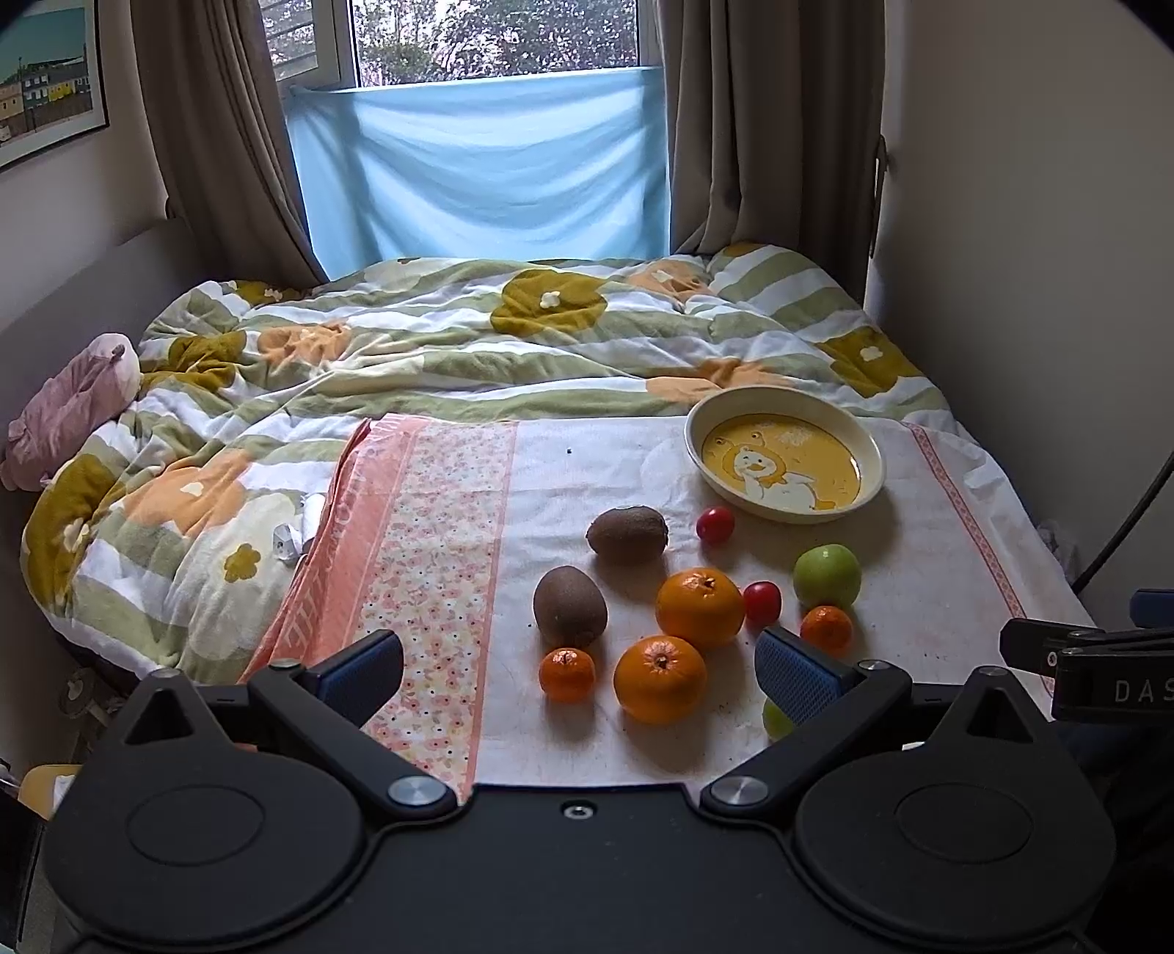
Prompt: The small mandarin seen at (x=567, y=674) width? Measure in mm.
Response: Probably around 37 millimetres.

